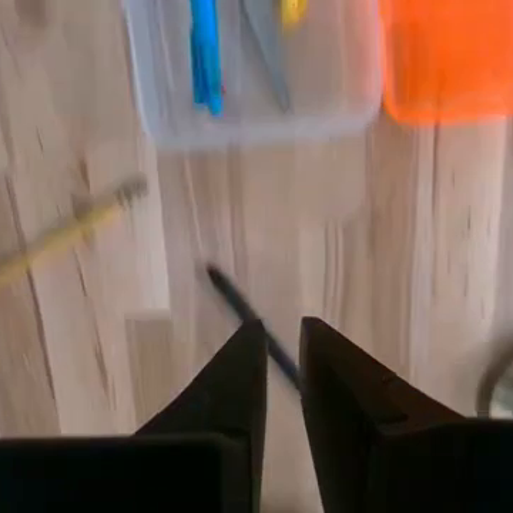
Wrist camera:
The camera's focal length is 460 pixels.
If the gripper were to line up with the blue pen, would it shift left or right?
I'm going with left.
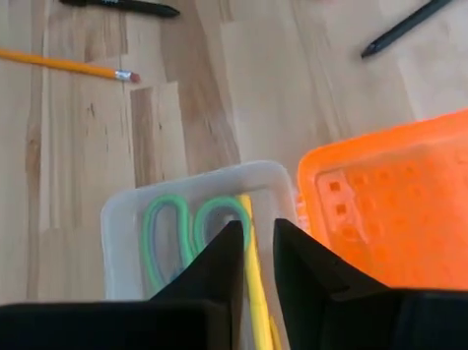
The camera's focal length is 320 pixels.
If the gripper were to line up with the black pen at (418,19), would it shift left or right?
I'm going with right.
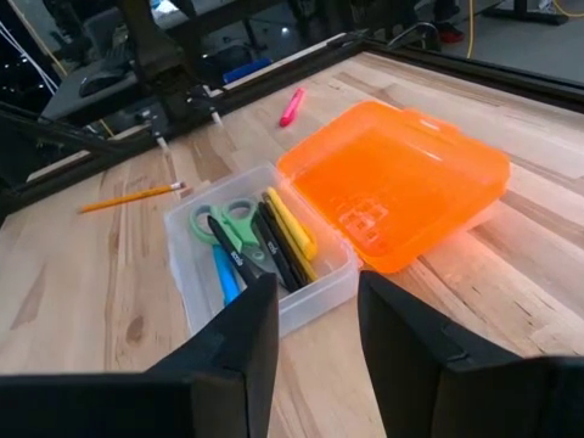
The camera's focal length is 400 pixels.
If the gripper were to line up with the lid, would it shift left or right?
I'm going with right.
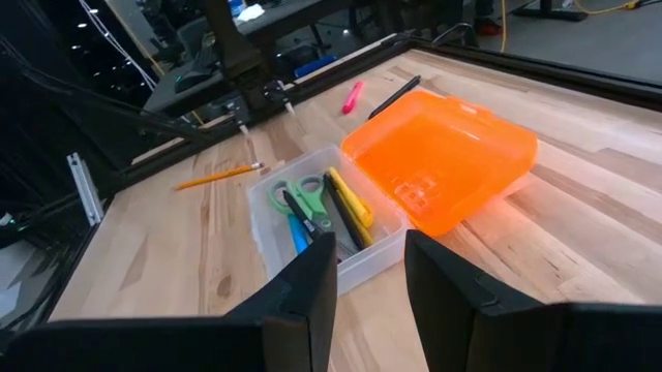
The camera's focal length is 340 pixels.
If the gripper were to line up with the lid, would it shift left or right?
I'm going with right.
